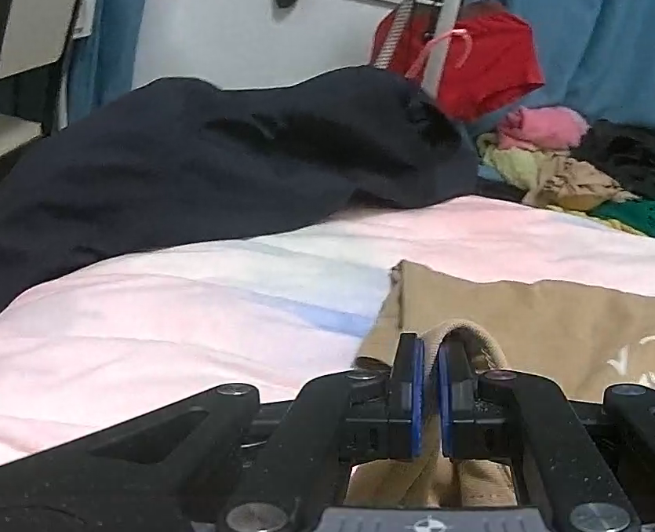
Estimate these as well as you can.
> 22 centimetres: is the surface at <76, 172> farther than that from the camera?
Yes
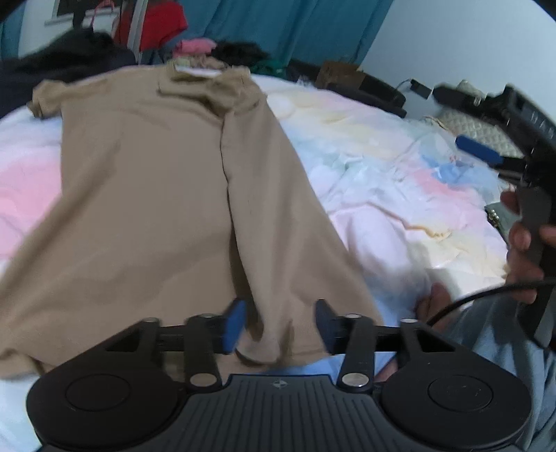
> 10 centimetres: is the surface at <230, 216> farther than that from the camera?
Yes
